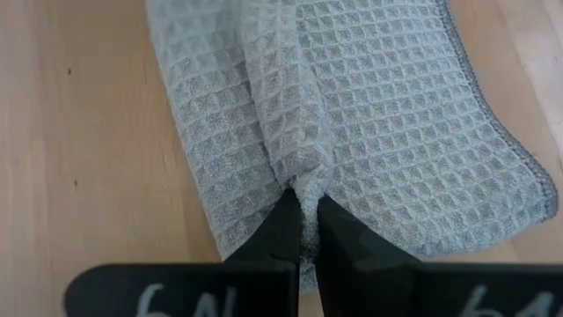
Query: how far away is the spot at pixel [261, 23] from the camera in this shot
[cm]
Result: 12.0
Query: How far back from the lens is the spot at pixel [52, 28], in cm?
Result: 11.7
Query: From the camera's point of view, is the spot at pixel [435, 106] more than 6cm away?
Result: yes
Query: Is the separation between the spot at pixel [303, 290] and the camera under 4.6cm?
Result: no
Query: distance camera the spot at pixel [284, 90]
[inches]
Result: 4.5
